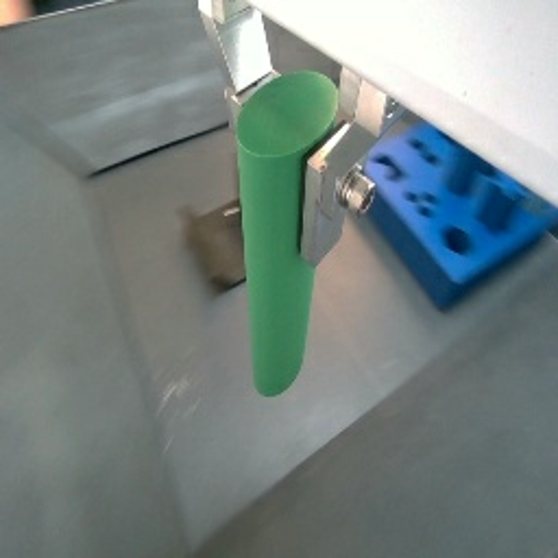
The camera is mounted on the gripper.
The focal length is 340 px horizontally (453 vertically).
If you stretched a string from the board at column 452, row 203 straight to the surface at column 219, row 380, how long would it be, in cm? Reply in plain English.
About 38.9 cm, straight-line.
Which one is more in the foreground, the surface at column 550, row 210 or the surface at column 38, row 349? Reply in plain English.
The surface at column 38, row 349, it seems.
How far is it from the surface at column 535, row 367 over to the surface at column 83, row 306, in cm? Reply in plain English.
Approximately 49.9 cm.
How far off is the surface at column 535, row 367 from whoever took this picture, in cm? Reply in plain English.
Looks like 33.3 cm.
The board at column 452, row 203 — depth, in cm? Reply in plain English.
It's about 50.5 cm away.
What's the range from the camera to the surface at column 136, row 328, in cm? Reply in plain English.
It's roughly 45.5 cm from the lens.
